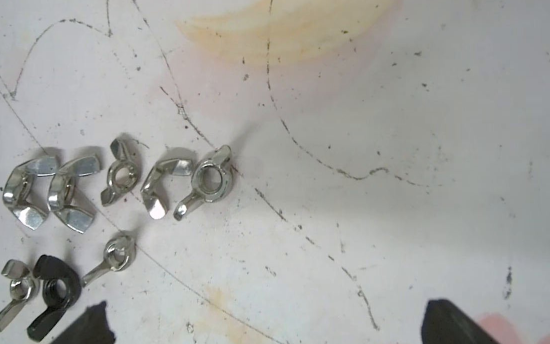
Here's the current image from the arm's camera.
> Tell me the distance between the spot at (365, 48) and the spot at (305, 25). Measure in cm. Reply in plain English.
In the real scene, the spot at (365, 48) and the spot at (305, 25) are separated by 3.1 centimeters, point to point.
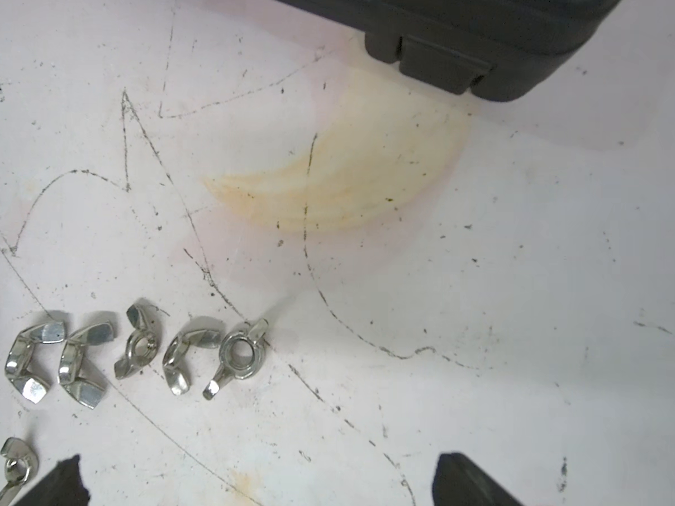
> Tell me the distance between the spot at (52, 181) and the spot at (615, 204). Measure in cm. Reply in plain English.
In the real scene, the spot at (52, 181) and the spot at (615, 204) are separated by 26.2 centimeters, point to point.
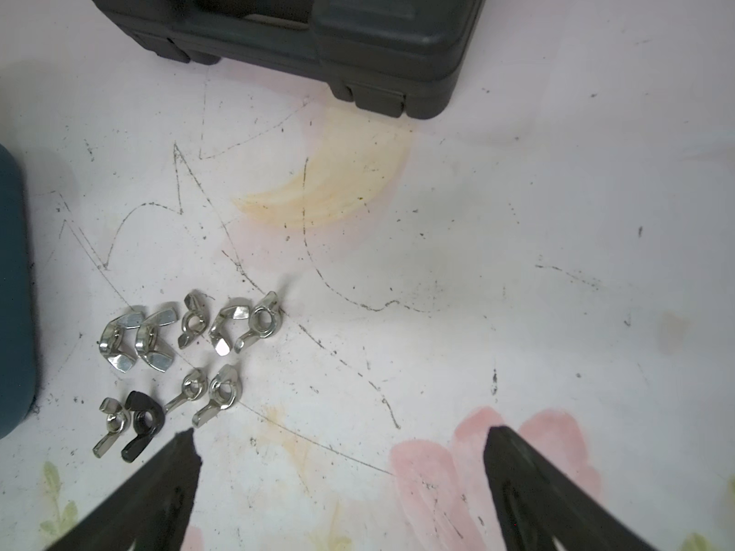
> Tell me the distance between the spot at (189, 498) and the spot at (479, 376). Measure in cm. Reply in plain English.
In the real scene, the spot at (189, 498) and the spot at (479, 376) are separated by 14.5 centimeters, point to point.
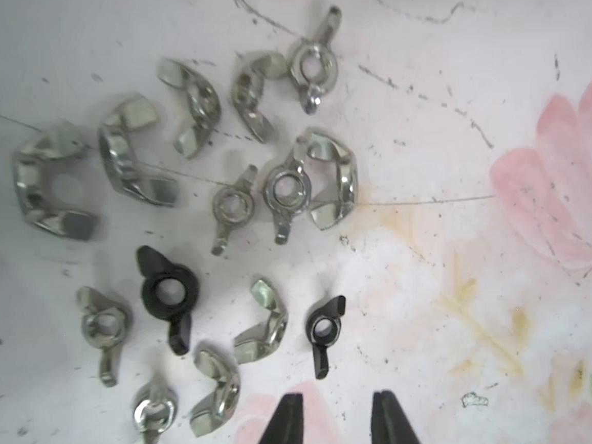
> Tell me the distance between the spot at (24, 354) and the spot at (244, 403). Measure in cm. Reply in plain English.
In the real scene, the spot at (24, 354) and the spot at (244, 403) are separated by 8.5 centimeters, point to point.
